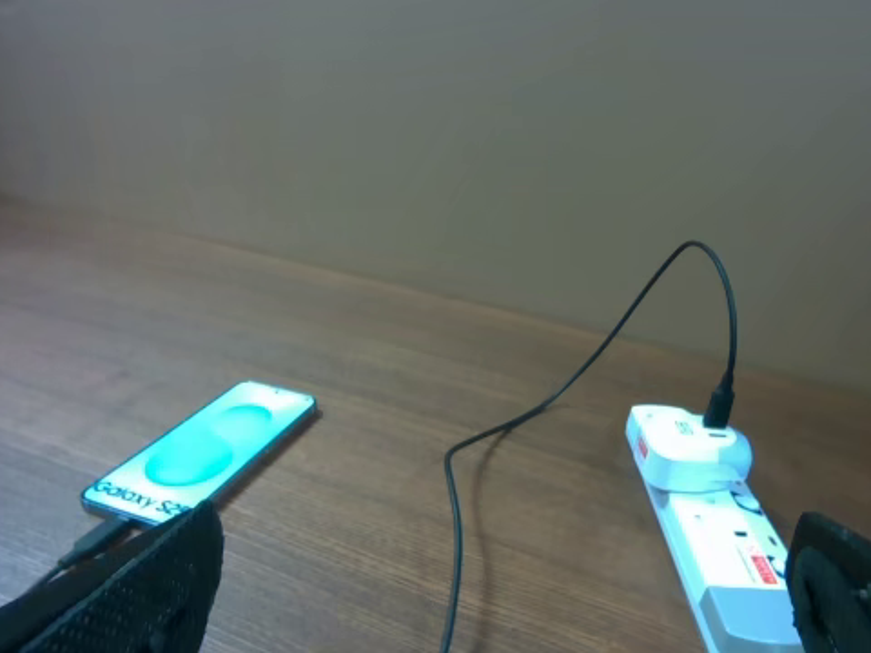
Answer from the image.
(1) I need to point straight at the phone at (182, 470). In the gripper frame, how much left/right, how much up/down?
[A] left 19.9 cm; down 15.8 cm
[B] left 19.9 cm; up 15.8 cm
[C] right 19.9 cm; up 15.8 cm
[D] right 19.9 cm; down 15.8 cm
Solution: [A] left 19.9 cm; down 15.8 cm
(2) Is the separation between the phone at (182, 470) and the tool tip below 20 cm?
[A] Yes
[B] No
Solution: [B] No
